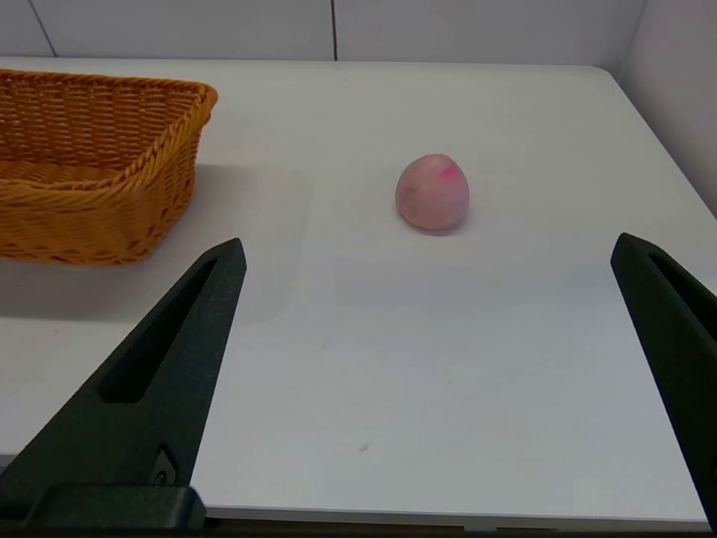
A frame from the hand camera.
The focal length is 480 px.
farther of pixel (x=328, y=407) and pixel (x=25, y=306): Pixel (x=25, y=306)
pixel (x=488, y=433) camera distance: 258 mm
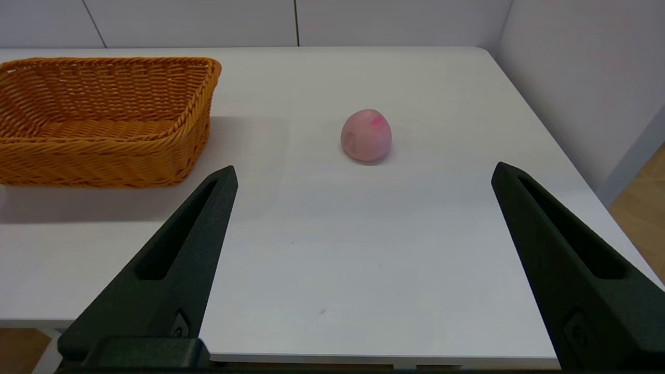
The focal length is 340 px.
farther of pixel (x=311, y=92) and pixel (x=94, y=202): Pixel (x=311, y=92)
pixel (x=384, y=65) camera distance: 592 mm
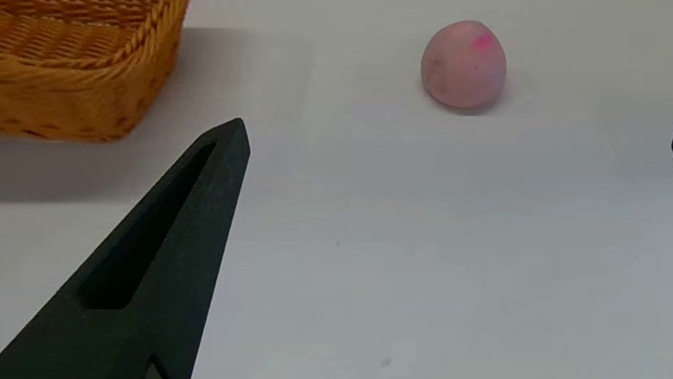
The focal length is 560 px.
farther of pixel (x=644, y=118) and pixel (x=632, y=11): Pixel (x=632, y=11)
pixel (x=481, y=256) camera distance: 294 mm
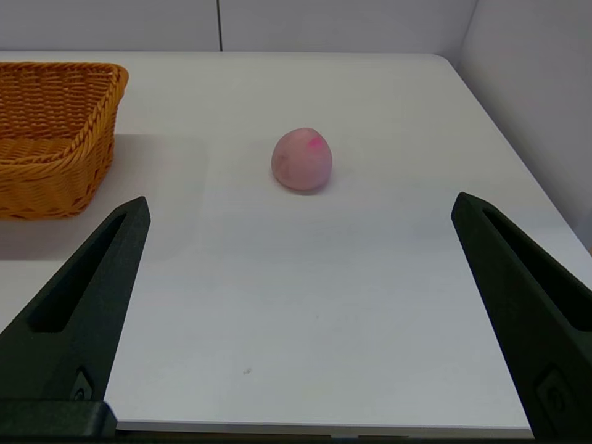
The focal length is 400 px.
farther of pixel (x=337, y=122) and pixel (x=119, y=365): Pixel (x=337, y=122)
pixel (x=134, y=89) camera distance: 546 mm
